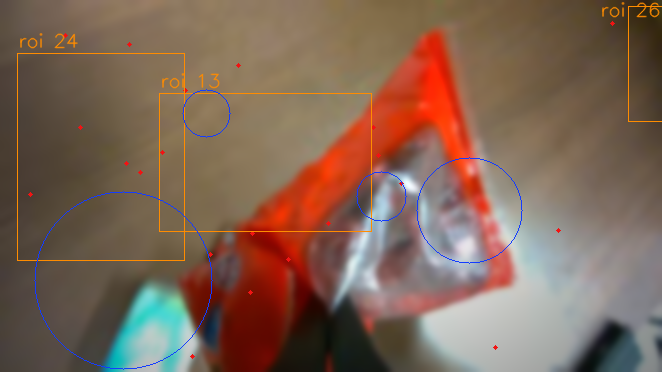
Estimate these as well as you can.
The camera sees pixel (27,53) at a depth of 22.8 centimetres.
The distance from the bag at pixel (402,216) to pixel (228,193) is 20.8 centimetres.
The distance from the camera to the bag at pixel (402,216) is 9.8 centimetres.
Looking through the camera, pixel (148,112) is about 25.5 centimetres away.
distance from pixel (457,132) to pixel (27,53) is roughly 28.7 centimetres
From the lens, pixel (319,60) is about 30.7 centimetres away.
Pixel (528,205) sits 40.7 centimetres from the camera.
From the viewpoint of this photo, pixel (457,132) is 10.0 centimetres away.
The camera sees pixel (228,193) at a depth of 27.6 centimetres.
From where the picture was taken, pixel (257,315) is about 9.4 centimetres away.
